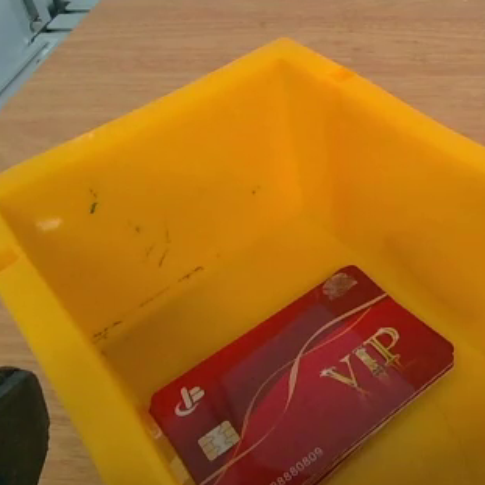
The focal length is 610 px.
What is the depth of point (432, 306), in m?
0.21
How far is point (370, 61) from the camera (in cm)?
34.9
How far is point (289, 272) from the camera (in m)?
0.23
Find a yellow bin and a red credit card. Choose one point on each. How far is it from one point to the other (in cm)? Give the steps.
Yellow bin: pixel (142, 242), depth ≈ 20.4 cm
Red credit card: pixel (267, 414), depth ≈ 18.8 cm
Gap across the image ≈ 6.7 cm
Depth gap = 20.4 − 18.8 = 1.6 cm
Straight-line distance = √(gap across the image² + depth gap²) = √(6.7² + 1.6²) = 6.9 cm
